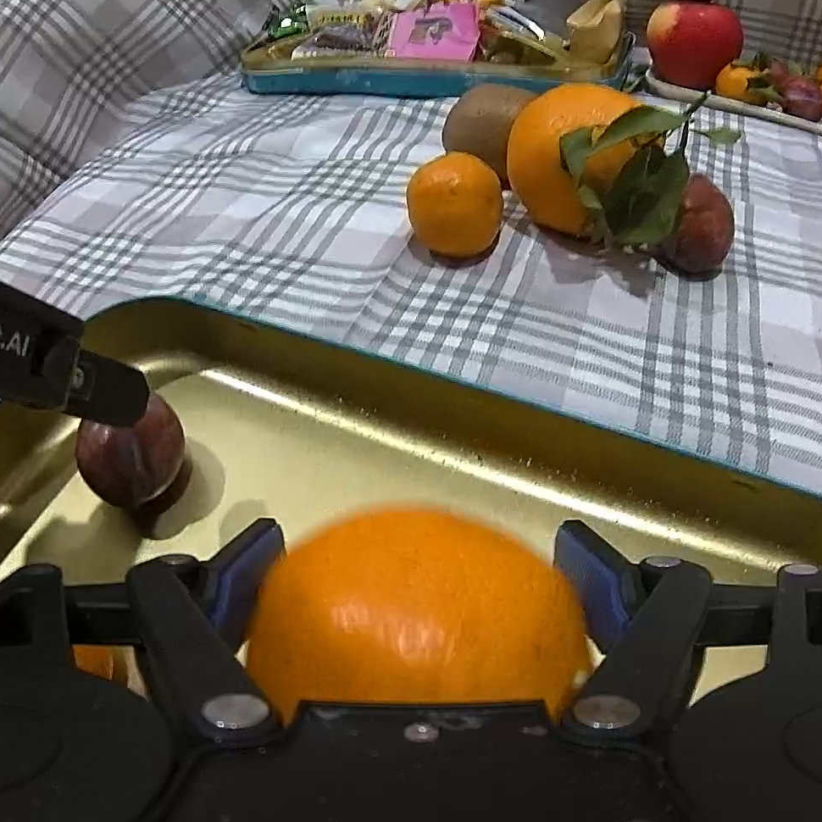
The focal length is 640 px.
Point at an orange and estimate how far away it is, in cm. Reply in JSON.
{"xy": [454, 204], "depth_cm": 25.3}
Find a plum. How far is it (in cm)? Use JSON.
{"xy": [699, 242], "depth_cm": 24.1}
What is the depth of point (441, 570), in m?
0.10
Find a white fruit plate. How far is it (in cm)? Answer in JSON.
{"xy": [657, 86], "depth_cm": 41.1}
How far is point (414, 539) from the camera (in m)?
0.11
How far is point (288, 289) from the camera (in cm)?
26.4
